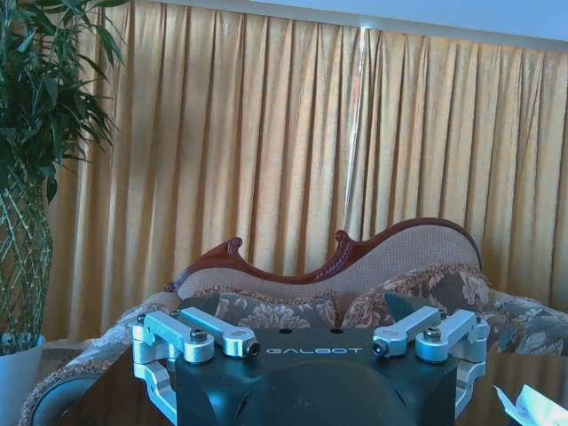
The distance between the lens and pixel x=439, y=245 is 1.87 m.
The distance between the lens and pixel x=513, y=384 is 0.56 m.
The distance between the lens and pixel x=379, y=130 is 2.46 m.
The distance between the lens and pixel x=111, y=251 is 2.29 m.
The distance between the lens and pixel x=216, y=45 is 2.33 m.
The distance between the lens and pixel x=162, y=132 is 2.32 m.
